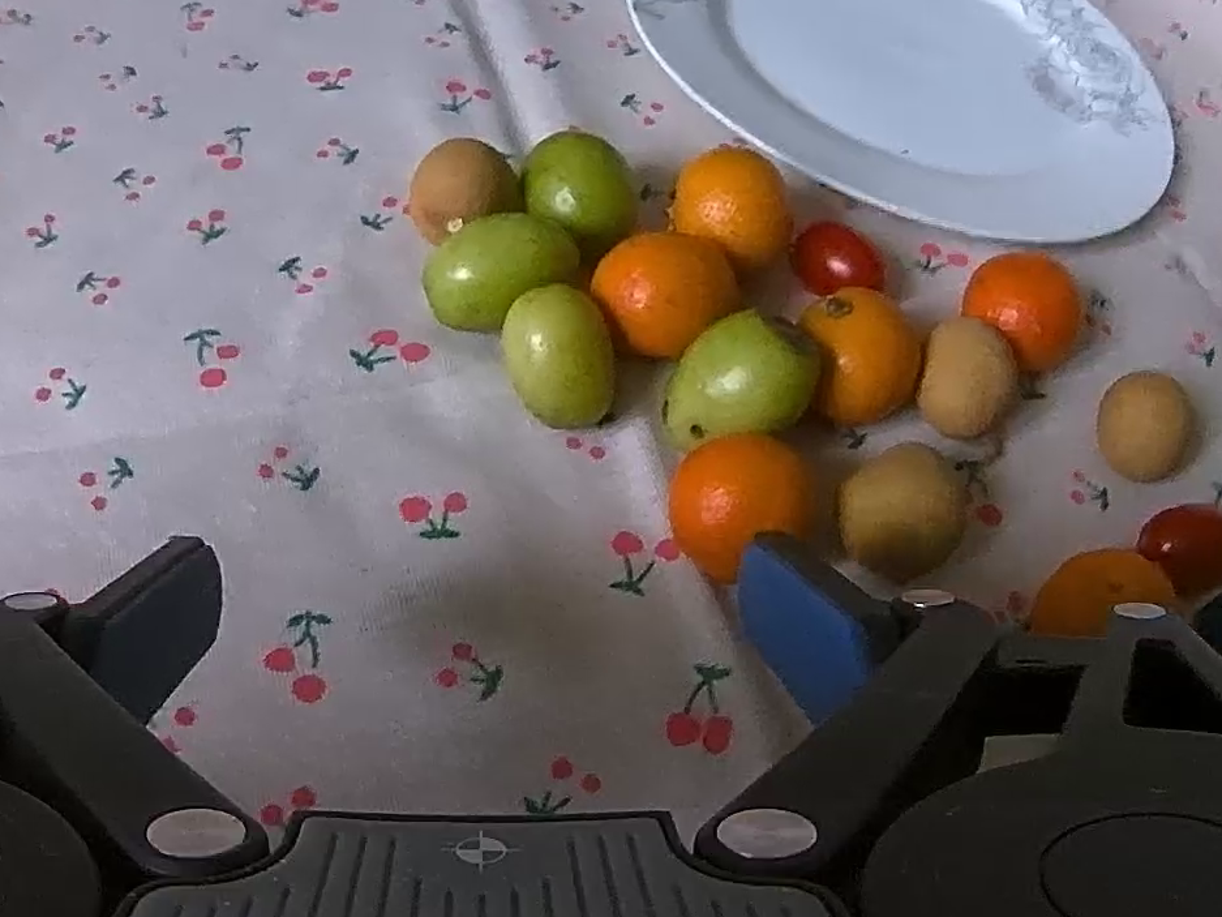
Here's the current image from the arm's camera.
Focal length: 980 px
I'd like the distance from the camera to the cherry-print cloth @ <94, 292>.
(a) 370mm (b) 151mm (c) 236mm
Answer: c
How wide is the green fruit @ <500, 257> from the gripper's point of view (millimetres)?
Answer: 21mm
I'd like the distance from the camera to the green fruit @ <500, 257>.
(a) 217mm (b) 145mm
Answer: a
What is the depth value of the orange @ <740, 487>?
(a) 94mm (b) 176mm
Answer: b
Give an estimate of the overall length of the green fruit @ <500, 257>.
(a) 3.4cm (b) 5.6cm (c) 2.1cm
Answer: a
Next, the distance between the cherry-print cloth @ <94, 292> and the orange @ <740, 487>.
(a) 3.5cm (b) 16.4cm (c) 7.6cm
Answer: b
